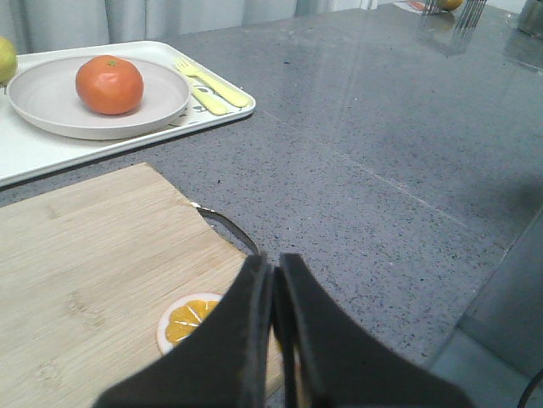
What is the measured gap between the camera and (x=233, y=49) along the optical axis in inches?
29.39

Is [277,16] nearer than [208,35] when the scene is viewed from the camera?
No

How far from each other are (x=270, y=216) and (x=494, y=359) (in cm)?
113.8

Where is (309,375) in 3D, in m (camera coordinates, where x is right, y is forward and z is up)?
(0.006, 0.066, -0.030)

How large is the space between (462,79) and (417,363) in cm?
64.0

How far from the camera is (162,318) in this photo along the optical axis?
0.267m

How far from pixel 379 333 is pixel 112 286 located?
0.192 meters

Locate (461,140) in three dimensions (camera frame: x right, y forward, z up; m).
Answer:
(0.261, 0.575, 0.061)

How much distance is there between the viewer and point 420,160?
0.517 meters

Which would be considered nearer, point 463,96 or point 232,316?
point 232,316

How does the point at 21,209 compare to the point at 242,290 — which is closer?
the point at 242,290

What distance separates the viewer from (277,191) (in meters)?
0.424

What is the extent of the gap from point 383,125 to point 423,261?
0.847 feet

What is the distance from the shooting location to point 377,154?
20.27 inches

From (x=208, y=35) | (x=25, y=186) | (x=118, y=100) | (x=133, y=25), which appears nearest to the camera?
(x=25, y=186)

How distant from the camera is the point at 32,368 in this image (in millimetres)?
235

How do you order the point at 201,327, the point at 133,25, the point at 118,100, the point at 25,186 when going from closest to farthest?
1. the point at 201,327
2. the point at 25,186
3. the point at 118,100
4. the point at 133,25

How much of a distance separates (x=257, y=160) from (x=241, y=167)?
1.00 inches

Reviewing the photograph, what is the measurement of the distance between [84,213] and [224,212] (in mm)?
118

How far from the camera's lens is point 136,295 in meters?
0.282

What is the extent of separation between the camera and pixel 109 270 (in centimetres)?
29.6

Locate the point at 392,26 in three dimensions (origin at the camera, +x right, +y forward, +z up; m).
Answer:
(0.296, 1.034, 0.390)

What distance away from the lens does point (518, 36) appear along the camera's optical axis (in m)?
1.131
